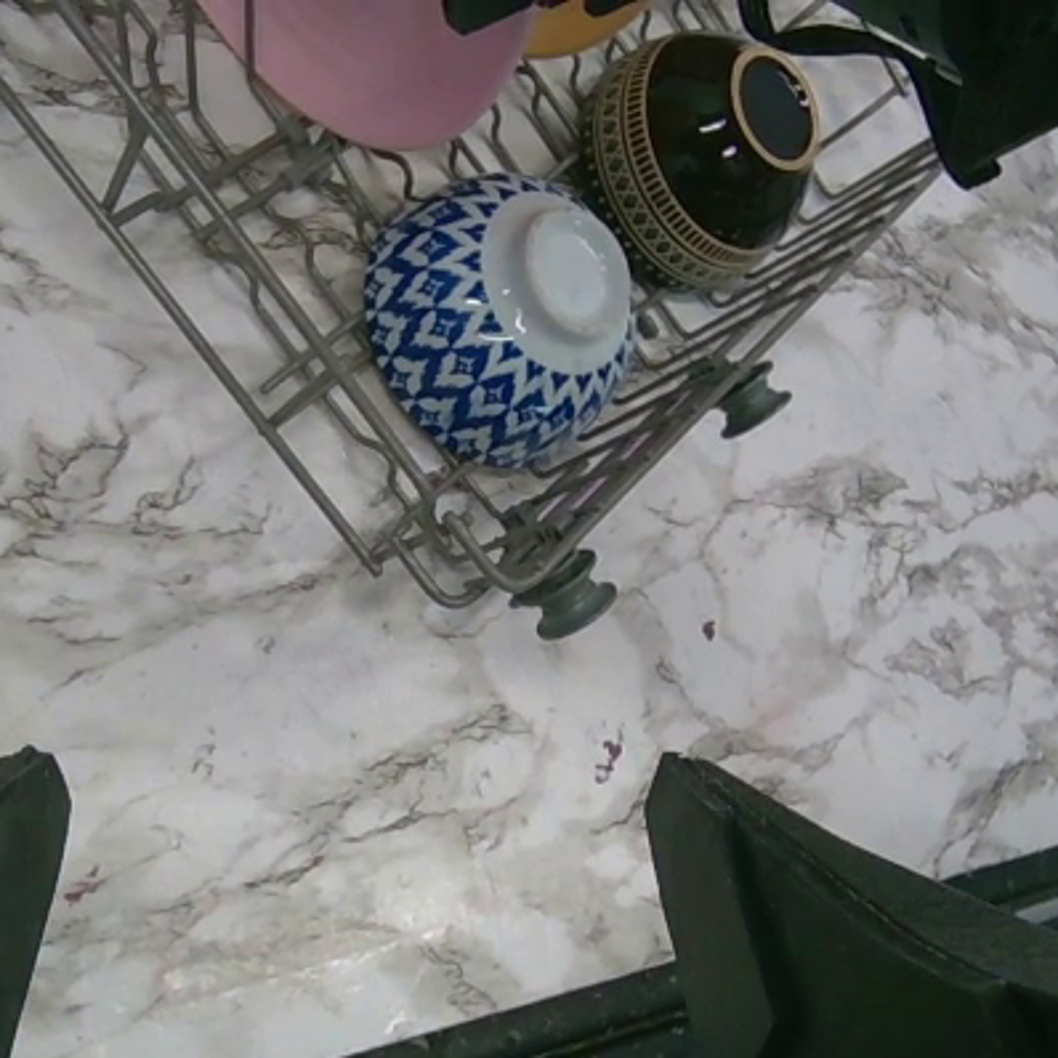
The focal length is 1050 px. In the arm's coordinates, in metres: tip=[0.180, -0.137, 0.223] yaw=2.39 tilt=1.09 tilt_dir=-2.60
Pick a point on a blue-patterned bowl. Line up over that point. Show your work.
Blue-patterned bowl: at (495, 291)
Where the gripper would land: (73, 798)
Gap right in the picture ≈ 0.126 m
Gap up in the picture ≈ 0.178 m
Picture right, in the arm's axes = (cos(yaw), sin(yaw)) = (cos(2.39), sin(2.39)) = (-0.731, 0.683)
Picture up, in the arm's axes = (-sin(yaw), cos(yaw)) = (-0.683, -0.731)
Move = gap right × picture right + gap up × picture up = 0.126 × (-0.731, 0.683) + 0.178 × (-0.683, -0.731) = (-0.214, -0.044) m
New position = tip + move = (0.180, -0.137) + (-0.214, -0.044) = (-0.034, -0.181) m
Distance to move = √((-0.214)² + (-0.044)²) = 0.218 m
Lined up already (within 0.02 m)? 0.218 ≥ 0.02, so no
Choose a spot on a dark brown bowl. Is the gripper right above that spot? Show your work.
Dark brown bowl: at (697, 126)
Where the gripper would land: (73, 798)
Gap right in the picture ≈ 0.223 m
Gap up in the picture ≈ 0.273 m
Picture right, in the arm's axes = (cos(yaw), sin(yaw)) = (cos(2.39), sin(2.39)) = (-0.731, 0.683)
Picture up, in the arm's axes = (-sin(yaw), cos(yaw)) = (-0.683, -0.731)
Move = gap right × picture right + gap up × picture up = 0.223 × (-0.731, 0.683) + 0.273 × (-0.683, -0.731) = (-0.349, -0.047) m
New position = tip + move = (0.180, -0.137) + (-0.349, -0.047) = (-0.169, -0.184) m
Distance to move = √((-0.349)² + (-0.047)²) = 0.352 m
Lined up (within 0.02 m)? 0.352 ≥ 0.02, so no
